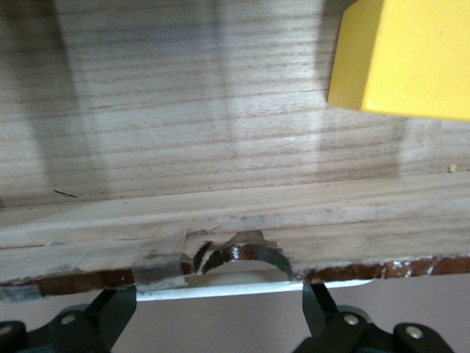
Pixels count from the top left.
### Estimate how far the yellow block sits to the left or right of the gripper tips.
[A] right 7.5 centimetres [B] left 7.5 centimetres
A

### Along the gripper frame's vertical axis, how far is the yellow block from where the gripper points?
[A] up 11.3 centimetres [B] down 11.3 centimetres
A

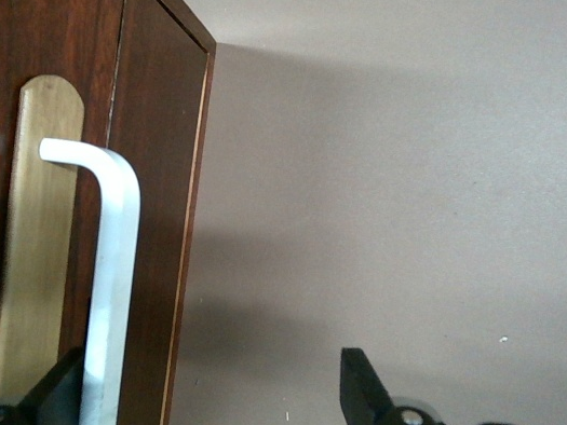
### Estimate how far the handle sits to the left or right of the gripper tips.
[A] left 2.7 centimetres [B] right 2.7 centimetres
A

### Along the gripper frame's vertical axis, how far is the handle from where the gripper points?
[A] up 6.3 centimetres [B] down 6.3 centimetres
A

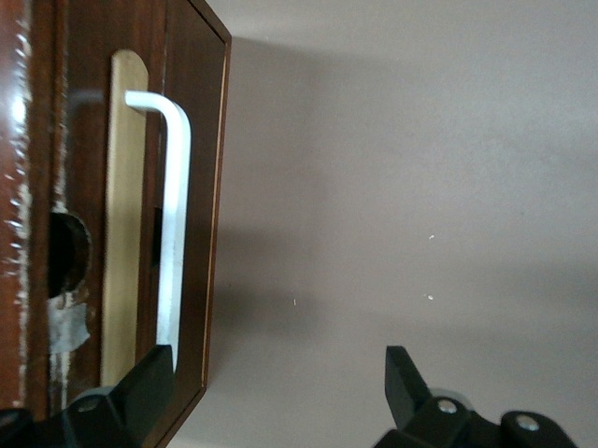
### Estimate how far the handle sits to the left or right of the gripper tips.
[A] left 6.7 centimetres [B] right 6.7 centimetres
A

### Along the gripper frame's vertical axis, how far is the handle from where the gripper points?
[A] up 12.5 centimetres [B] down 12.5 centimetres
A

